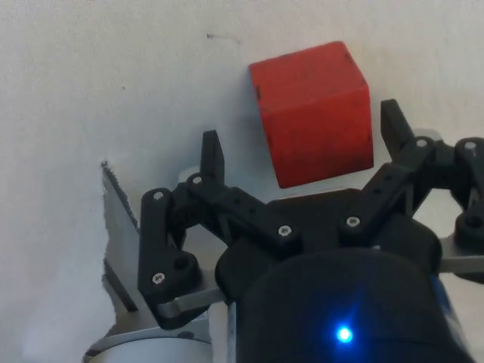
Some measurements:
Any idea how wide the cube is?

Roughly 48 mm.

